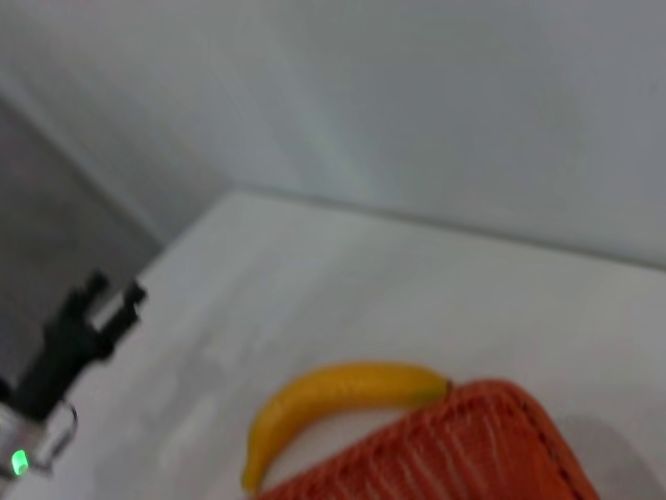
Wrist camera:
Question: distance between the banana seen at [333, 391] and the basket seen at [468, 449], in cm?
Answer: 15.4cm

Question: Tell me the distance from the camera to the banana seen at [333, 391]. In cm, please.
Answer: 52.0cm

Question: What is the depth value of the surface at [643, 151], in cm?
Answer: 40.5cm

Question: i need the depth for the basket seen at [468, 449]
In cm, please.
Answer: 39.1cm

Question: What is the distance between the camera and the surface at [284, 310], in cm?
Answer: 66.9cm

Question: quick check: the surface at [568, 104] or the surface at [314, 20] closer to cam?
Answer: the surface at [568, 104]

